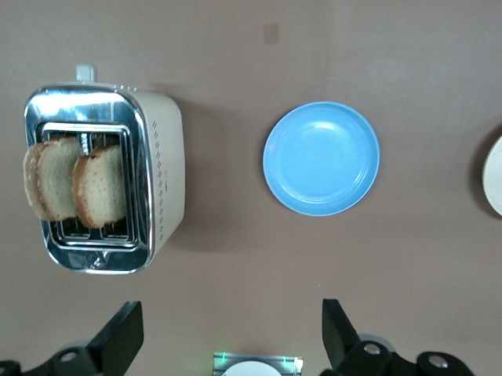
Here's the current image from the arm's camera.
Prompt: how far is the bread slice at (98, 171) off the gripper centerline, left or right? (Unit: centimeters) No need to be exact. Format: JSON Positive means right.
Response: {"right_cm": -18}

Prompt: wrist cam says up or down from the gripper axis for the blue plate at (321, 156)? Format: JSON
Response: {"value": "up"}

Prompt: Please estimate the fingertips' distance from the toaster at (102, 113). (Unit: centimeters) No need to be exact. Format: JSON
Response: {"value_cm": 30}

Prompt: How far to the left or right of where the gripper is pointing is the blue plate at (321, 156)? (Unit: centimeters) No need to be exact. Format: JSON Positive means right.
Response: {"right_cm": 13}

Prompt: What's the forward offset of the bread slice at (98, 171) from the fingertips along the tool axis? (Unit: centimeters) No need to be exact. Format: JSON
Response: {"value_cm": 21}

Prompt: How far ahead of your fingertips is the blue plate at (321, 156), counting only the way the gripper faces? (Unit: centimeters) No need to be exact. Format: JSON
Response: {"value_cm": 38}

